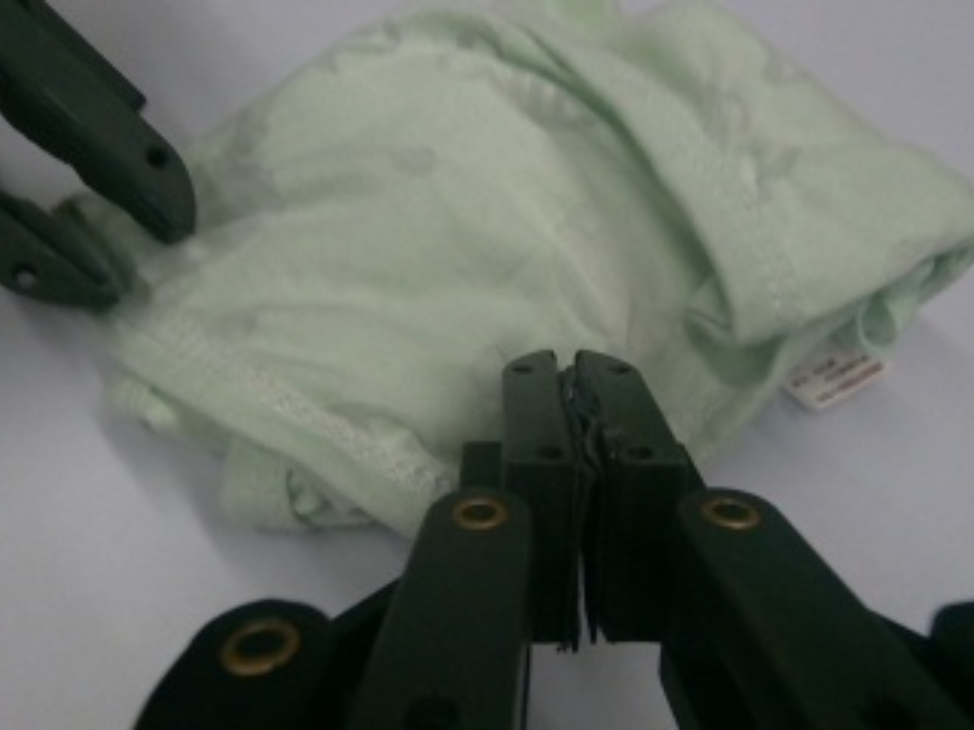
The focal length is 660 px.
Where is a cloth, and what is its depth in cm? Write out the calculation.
Position in the image: (500, 196)
Edges: (112, 339), (928, 155)
Span in pixels = sqrt((928 - 112)**2 + (339 - 155)**2) = 836 px
Actual span ~ 12.4 cm
Depth = focal length * actual span / span in pixels = 660 * 12.4 / 836 = 9.8 cm
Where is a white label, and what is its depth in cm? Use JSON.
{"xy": [838, 372], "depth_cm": 12.5}
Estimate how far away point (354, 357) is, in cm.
8.7
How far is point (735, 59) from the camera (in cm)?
9.7
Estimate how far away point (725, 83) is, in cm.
9.4
